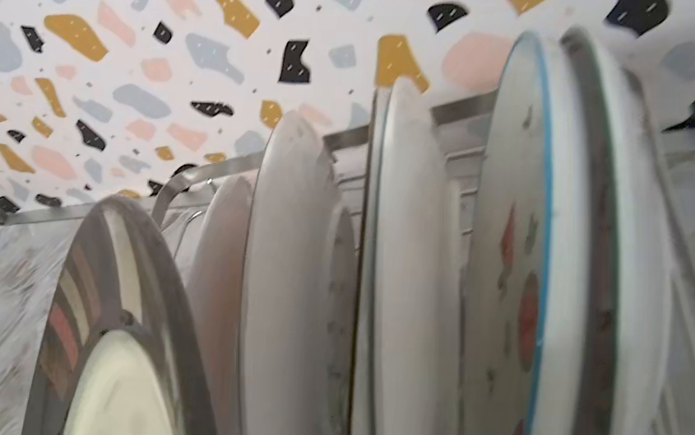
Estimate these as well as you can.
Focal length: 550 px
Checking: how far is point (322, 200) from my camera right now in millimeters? 252
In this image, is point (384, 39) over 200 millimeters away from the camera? Yes
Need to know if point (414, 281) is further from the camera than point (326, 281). No
